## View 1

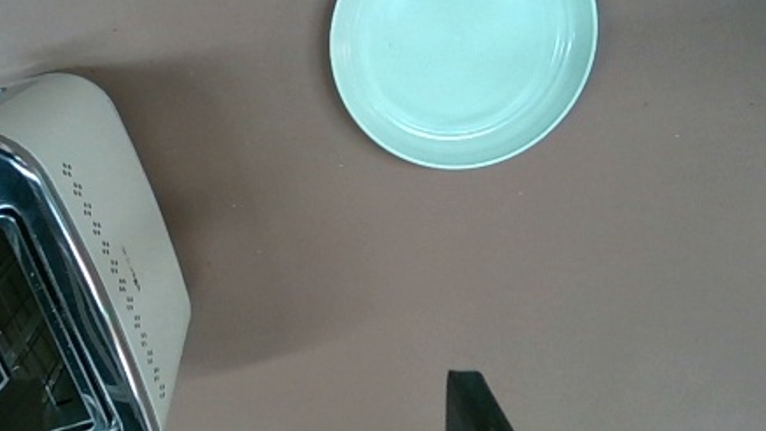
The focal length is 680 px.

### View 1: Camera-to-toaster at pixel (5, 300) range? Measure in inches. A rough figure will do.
16 inches

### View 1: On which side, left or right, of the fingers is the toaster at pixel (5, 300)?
left

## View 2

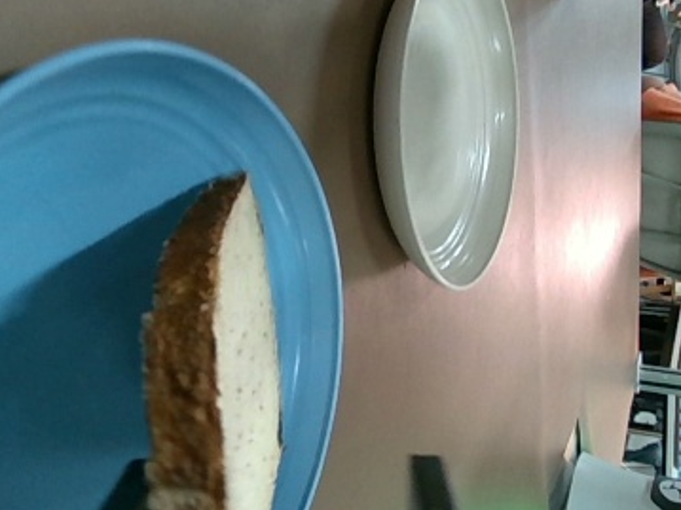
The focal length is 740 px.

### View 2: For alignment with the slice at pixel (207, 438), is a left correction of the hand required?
yes

